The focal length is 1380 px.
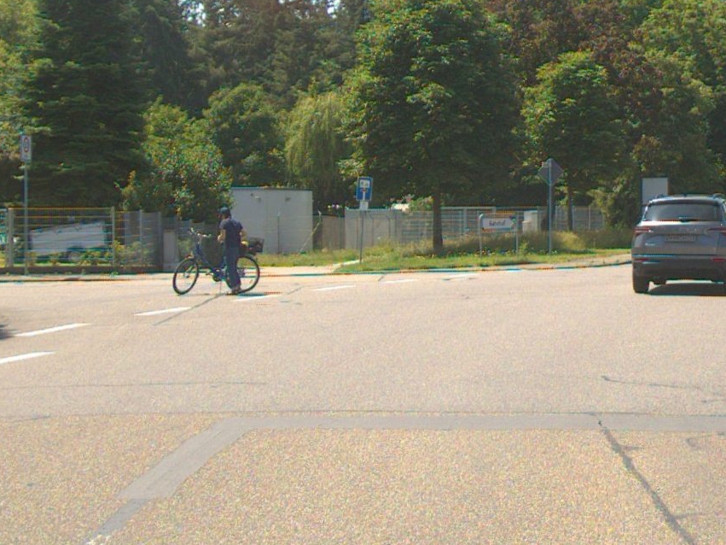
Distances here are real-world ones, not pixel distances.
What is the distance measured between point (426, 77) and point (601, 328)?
29661 mm

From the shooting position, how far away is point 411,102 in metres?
44.6

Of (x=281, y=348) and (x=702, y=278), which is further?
(x=702, y=278)

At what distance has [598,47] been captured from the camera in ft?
172

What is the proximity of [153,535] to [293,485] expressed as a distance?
118 cm

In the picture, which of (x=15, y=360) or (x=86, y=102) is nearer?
(x=15, y=360)

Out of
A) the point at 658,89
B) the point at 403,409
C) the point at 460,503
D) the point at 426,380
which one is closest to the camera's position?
the point at 460,503

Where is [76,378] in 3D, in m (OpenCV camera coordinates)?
(-2.60, 0.92, 12.99)

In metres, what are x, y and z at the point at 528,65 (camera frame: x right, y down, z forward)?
(6.86, -8.19, 56.73)

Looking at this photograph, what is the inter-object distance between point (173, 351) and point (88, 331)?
11.3 feet

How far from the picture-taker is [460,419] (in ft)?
32.7

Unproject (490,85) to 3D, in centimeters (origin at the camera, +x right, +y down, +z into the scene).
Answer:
(425, -592, 4561)

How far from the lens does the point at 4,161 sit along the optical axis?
41503 millimetres

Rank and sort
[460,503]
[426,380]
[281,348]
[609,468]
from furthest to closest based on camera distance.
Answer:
1. [281,348]
2. [426,380]
3. [609,468]
4. [460,503]

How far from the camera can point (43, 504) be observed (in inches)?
291

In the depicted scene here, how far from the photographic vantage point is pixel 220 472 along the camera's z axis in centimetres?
815

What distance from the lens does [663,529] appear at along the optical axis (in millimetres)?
6605

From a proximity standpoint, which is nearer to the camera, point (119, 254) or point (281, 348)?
point (281, 348)

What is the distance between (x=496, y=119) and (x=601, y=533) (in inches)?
1610

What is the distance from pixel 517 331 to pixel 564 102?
34121mm

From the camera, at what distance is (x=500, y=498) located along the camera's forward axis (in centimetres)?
736

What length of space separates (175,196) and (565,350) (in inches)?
1451

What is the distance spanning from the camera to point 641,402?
1052cm
